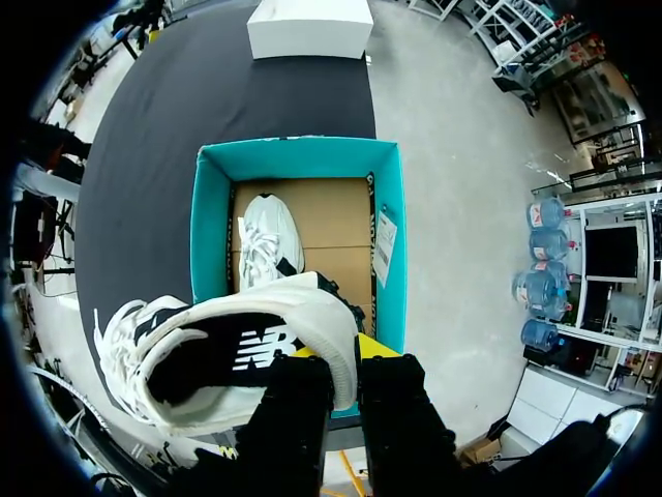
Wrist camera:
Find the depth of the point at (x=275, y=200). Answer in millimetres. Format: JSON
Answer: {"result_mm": 342}
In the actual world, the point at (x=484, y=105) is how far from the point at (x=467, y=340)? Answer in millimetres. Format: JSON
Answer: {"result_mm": 1896}
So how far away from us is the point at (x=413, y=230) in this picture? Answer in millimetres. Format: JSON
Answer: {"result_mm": 1197}
